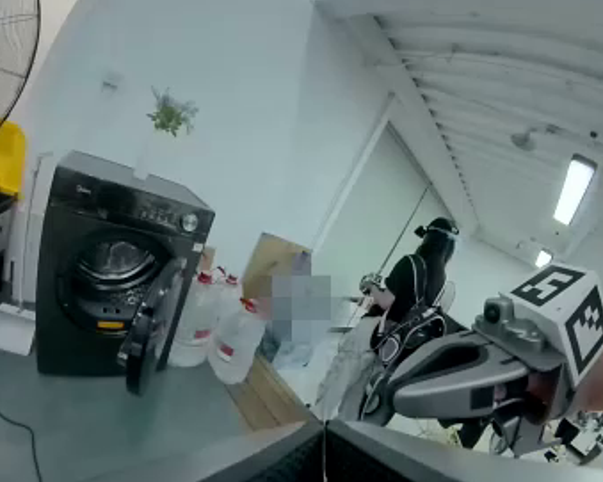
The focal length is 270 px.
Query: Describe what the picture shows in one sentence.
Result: A black front-loading laundry machine with its door open stands by a white wall near some large clear jugs, with a person in dark clothing and gripper equipment to the right.
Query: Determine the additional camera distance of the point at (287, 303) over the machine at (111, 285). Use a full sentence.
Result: Seen from the camera, the point at (287, 303) lies further off than the machine at (111, 285) by about 113 cm.
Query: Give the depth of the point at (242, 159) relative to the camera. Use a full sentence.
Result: The estimated depth of the point at (242, 159) from the camera is 188 cm.
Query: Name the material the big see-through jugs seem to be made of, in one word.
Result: Plastic
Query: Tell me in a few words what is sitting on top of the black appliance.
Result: A green plant in a white vase
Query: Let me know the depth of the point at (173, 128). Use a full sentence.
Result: The point at (173, 128) lies at roughly 109 cm from the camera.
